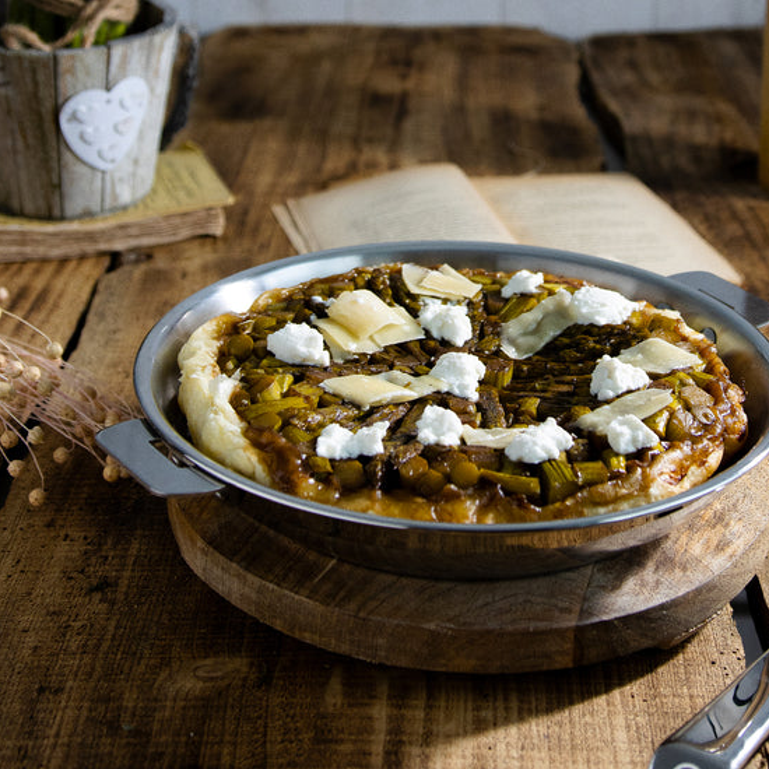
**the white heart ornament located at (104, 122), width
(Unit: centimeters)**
5.3 cm

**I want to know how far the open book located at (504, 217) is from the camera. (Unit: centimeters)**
110.5 cm

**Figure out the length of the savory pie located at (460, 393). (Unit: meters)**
0.231 m

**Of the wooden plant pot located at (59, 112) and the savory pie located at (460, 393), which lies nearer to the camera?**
The savory pie

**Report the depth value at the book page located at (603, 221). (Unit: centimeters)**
109.6 cm

